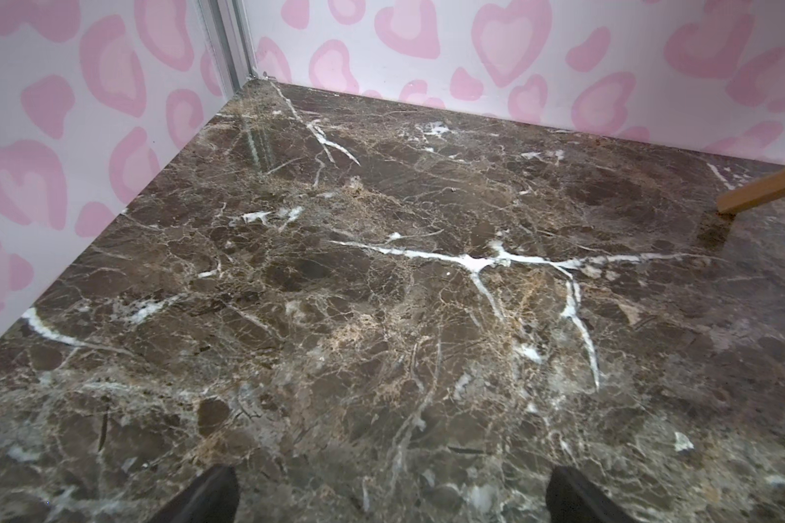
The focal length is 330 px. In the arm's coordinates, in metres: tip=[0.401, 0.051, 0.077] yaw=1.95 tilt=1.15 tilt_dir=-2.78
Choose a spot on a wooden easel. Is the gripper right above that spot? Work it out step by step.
Wooden easel: pixel (768, 191)
Spot straight below the gripper: (384, 516)
Offset right in the picture ~ 0.277 m
Offset up in the picture ~ 0.185 m
Picture right, in the arm's axes = (cos(yaw), sin(yaw)) = (cos(1.95), sin(1.95)) = (-0.370, 0.929)
Picture up, in the arm's axes = (-sin(yaw), cos(yaw)) = (-0.929, -0.370)
Move = offset right * picture right + offset up * picture up = 0.277 * (-0.370, 0.929) + 0.185 * (-0.929, -0.370) = (-0.274, 0.189) m
New position = tip + move = (0.401, 0.051) + (-0.274, 0.189) = (0.127, 0.240) m
Distance to move = sqrt((-0.274)**2 + 0.189**2) = 0.333 m
Lined up (within 0.02 m)? 0.333 >= 0.02, so no
